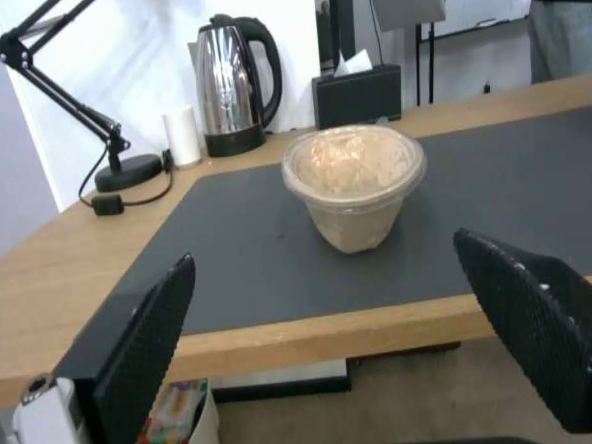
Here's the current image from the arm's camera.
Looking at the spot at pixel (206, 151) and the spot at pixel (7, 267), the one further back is the spot at pixel (206, 151).
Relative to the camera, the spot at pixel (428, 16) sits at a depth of 65 inches.
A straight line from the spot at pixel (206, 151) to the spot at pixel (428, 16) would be 56 inches long.
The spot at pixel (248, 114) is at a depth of 29 inches.
